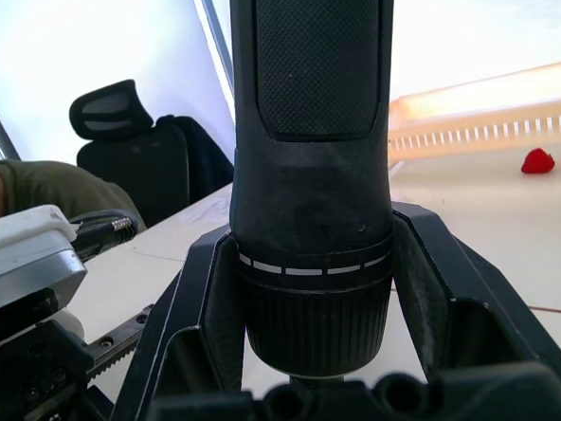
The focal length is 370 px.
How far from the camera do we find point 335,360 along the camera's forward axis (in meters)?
0.09

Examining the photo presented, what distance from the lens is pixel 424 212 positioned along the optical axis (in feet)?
0.28

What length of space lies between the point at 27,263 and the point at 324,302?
3.43 inches

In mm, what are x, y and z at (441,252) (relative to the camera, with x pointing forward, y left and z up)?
(69, -30, -8)

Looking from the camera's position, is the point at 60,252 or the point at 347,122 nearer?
the point at 347,122

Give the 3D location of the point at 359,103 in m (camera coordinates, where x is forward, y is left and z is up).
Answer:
(0.073, -0.016, 0.021)

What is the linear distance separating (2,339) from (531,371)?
0.534ft

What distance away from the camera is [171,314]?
0.07 metres

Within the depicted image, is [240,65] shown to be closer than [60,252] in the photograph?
Yes

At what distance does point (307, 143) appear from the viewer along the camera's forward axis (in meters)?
0.07

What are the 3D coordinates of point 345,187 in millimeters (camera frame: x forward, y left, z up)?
(76, -13, 5)

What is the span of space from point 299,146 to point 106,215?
82 mm

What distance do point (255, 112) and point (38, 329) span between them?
0.13 m

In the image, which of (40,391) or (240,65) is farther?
(40,391)

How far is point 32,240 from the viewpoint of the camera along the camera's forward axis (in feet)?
0.36

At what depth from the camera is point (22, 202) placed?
35.57 inches

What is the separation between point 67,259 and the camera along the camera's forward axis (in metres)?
0.12

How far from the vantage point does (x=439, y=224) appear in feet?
0.26

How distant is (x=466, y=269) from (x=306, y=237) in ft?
0.10

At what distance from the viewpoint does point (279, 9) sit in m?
0.07
